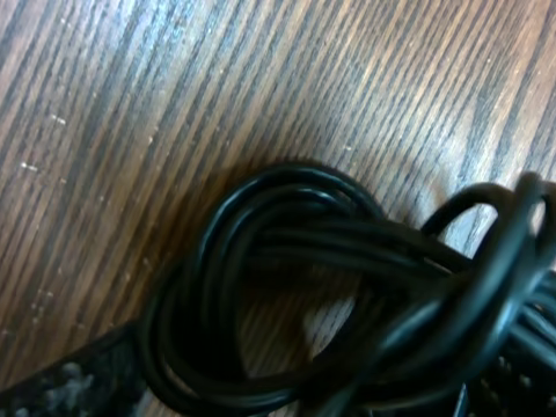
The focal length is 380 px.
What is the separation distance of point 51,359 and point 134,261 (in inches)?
1.32

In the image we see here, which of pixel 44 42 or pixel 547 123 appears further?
pixel 547 123

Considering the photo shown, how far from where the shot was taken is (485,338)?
0.208 feet

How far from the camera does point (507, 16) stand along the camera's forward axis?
0.327ft

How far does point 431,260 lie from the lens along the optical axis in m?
0.085

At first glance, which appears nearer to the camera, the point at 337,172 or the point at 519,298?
the point at 519,298

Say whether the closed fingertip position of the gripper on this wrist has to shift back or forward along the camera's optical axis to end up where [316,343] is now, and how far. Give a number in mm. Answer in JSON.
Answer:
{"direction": "forward", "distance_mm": 19}

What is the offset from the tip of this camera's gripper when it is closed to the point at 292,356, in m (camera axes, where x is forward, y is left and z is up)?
(0.018, 0.004, -0.010)

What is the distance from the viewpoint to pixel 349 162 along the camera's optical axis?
0.102 metres

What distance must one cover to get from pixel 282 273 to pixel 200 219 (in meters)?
0.027

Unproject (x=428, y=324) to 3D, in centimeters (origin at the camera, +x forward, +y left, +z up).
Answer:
(6.8, -2.8, -2.2)

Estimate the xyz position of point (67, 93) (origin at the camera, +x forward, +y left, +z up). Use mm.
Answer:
(89, 47, 26)

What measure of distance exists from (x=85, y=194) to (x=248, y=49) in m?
0.052

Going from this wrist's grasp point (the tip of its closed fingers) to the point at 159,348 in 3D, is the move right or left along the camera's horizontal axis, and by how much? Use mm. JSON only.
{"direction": "left", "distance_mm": 36}

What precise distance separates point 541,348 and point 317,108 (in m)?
0.075

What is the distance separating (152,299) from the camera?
3.74 inches

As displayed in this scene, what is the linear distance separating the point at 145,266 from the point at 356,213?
0.056 metres

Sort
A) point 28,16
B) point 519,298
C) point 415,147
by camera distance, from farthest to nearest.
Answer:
point 415,147 → point 28,16 → point 519,298

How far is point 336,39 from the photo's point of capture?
0.310ft

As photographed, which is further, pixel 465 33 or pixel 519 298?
pixel 465 33

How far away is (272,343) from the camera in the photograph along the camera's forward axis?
0.111 m

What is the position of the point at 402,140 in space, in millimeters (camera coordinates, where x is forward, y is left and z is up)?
(103, -35, 19)

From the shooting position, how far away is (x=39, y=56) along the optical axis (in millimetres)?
86

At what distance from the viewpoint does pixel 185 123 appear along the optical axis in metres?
0.094

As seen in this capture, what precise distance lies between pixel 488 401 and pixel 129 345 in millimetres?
83

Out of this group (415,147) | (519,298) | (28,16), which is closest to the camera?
(519,298)

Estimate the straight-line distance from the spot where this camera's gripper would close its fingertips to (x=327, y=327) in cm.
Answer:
1.9
